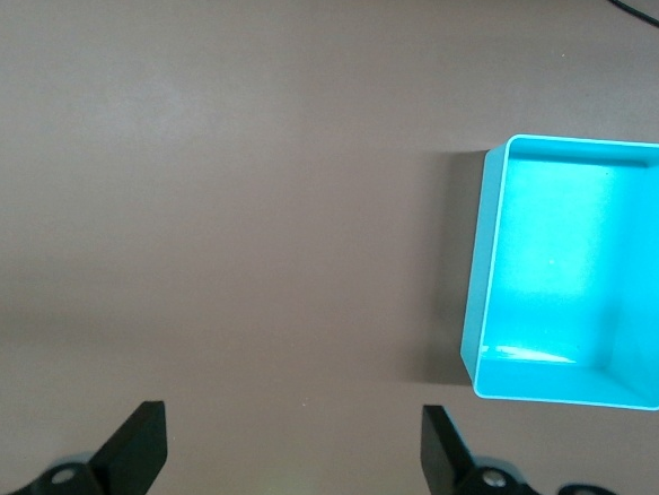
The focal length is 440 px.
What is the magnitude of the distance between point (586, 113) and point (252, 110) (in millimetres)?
451

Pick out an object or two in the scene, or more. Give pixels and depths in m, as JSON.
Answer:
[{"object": "bin", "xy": [477, 319], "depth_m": 0.565}]

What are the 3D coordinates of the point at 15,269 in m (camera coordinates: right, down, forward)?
(-0.466, 0.033, 0.638)

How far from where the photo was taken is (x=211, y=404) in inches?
26.24

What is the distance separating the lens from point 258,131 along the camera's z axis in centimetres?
59.9

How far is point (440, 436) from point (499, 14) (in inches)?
23.74

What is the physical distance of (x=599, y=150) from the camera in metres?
0.540

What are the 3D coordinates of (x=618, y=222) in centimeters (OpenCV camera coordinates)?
(40.6, -3.6, 61.1)

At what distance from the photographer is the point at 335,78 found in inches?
23.10

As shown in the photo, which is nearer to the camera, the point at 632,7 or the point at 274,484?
the point at 632,7

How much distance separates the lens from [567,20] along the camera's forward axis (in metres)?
0.570

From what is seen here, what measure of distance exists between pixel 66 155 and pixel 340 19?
422 millimetres

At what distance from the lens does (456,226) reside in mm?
616

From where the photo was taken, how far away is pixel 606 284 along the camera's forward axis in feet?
2.055

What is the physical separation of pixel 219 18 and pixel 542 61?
0.431 metres

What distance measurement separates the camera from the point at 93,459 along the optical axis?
11.2 centimetres

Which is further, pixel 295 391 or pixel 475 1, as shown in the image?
pixel 295 391

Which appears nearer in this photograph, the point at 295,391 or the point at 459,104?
the point at 459,104
